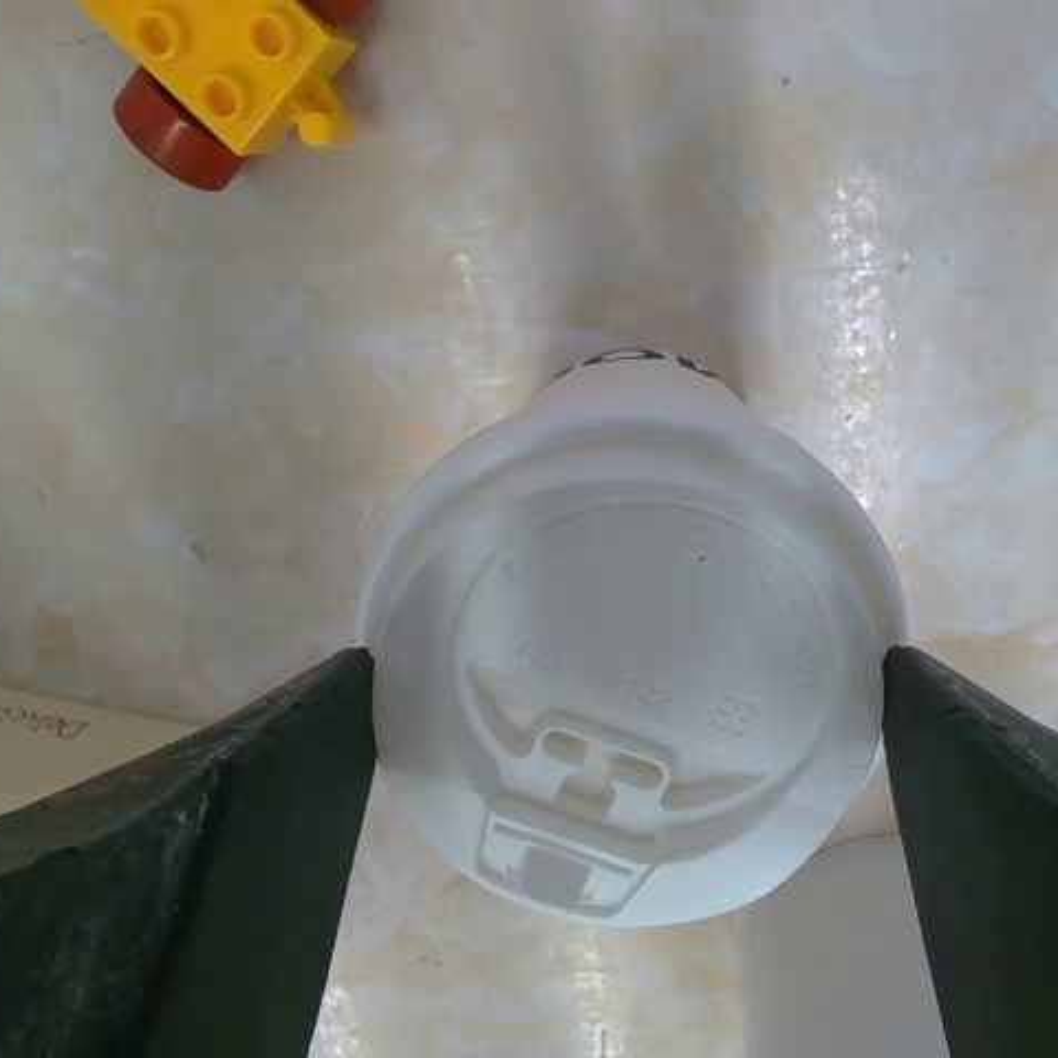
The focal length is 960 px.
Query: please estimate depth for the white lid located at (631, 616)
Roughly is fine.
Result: Approx. 0.14 m.
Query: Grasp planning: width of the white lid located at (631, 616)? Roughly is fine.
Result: Approx. 0.08 m.
